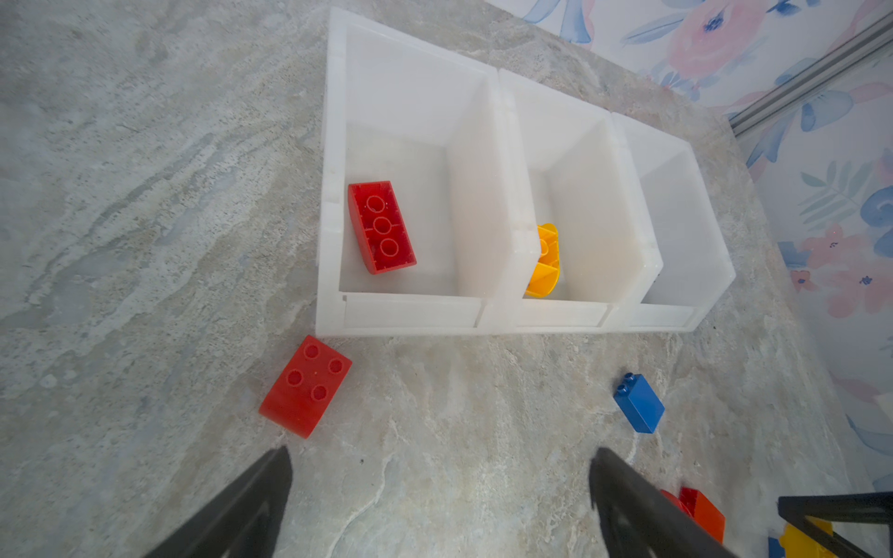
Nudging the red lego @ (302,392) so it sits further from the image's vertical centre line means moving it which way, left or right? left
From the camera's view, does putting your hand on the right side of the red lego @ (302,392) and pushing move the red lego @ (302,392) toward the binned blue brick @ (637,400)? no
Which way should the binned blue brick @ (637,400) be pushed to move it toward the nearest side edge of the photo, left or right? right
